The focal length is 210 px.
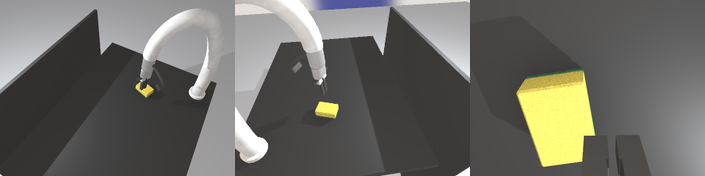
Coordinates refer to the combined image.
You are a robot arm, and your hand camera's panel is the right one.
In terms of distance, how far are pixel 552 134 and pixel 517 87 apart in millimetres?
63

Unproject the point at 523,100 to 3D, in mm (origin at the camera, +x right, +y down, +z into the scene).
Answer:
(-56, 11, 182)

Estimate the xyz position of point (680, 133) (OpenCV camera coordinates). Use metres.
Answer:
(0.113, 0.055, 0.246)

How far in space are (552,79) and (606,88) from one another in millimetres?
60

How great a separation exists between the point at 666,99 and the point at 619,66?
68 mm

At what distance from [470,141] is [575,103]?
0.491 ft

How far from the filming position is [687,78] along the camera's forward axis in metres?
0.214

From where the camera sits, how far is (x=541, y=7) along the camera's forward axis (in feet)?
0.597

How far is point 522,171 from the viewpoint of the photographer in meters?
0.268

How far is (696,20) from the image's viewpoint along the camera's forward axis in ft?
0.617

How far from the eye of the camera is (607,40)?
7.69 inches

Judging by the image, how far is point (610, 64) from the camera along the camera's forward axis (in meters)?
0.206

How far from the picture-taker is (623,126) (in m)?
0.239

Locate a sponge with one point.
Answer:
(557, 114)

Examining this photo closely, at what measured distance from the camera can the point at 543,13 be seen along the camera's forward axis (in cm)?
18.4
